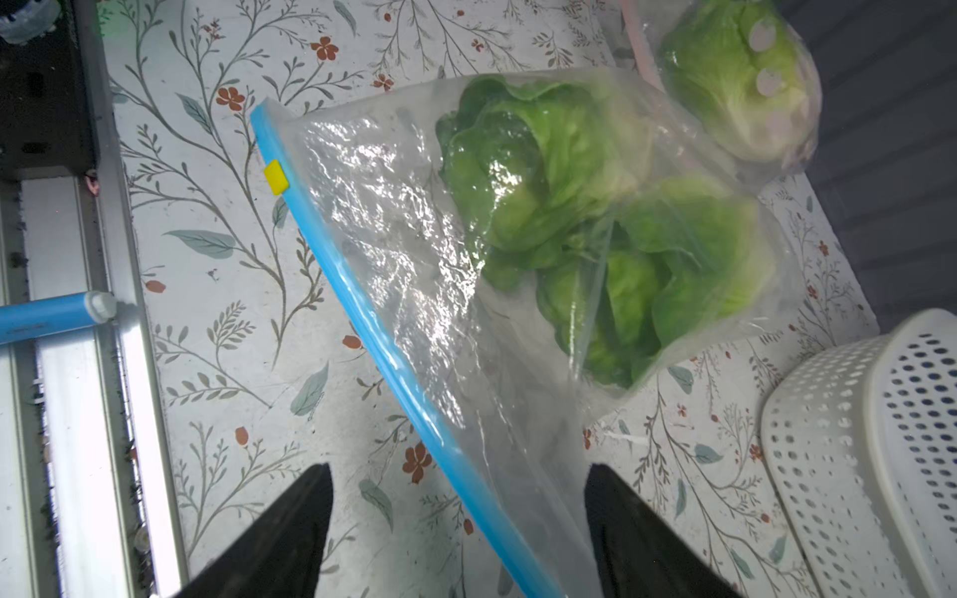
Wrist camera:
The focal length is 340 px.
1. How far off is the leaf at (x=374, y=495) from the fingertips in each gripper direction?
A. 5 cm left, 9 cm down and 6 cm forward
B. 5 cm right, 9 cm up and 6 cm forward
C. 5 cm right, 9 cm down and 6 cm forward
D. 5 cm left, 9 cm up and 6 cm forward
A. 5 cm left, 9 cm down and 6 cm forward
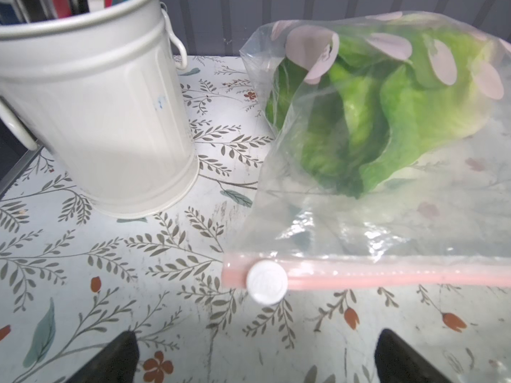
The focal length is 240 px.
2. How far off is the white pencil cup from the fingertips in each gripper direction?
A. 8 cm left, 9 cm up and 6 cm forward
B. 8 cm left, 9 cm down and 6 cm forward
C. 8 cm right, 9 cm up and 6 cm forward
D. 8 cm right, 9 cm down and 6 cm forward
A. 8 cm left, 9 cm up and 6 cm forward
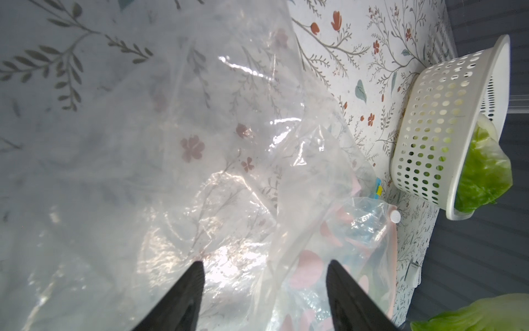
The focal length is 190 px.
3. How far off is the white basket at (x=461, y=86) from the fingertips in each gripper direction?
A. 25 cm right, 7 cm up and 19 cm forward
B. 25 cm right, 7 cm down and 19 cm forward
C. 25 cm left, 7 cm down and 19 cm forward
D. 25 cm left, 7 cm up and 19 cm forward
A. 25 cm right, 7 cm up and 19 cm forward
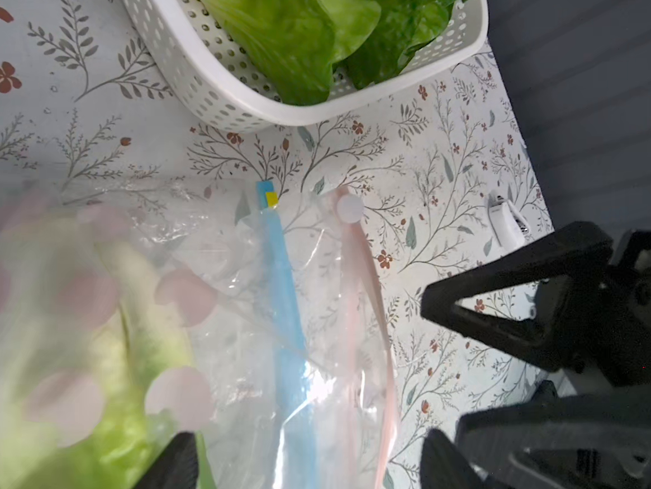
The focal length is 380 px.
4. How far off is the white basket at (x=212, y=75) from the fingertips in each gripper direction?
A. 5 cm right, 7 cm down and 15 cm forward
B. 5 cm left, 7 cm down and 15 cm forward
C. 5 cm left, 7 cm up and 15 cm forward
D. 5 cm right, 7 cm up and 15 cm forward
C. 5 cm left, 7 cm up and 15 cm forward
